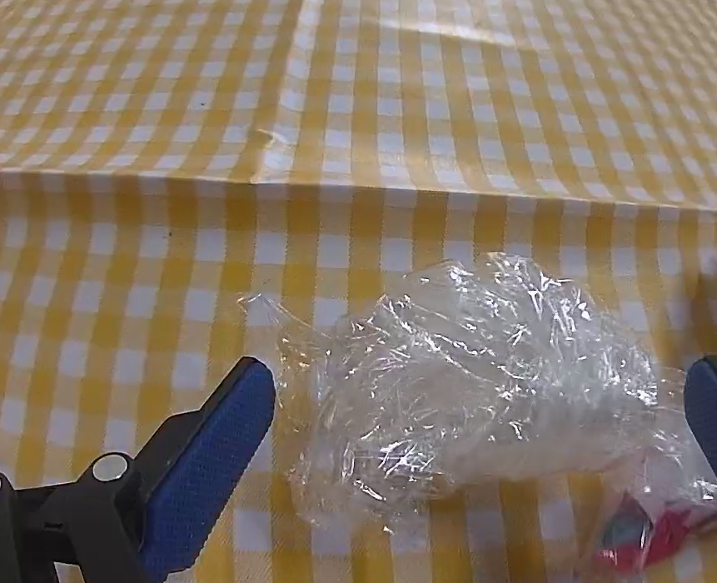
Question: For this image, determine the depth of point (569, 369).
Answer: Around 11.3 centimetres.

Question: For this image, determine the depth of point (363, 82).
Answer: Around 21.6 centimetres.

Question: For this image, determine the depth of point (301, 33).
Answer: Around 23.1 centimetres.

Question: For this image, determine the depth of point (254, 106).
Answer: Around 20.4 centimetres.

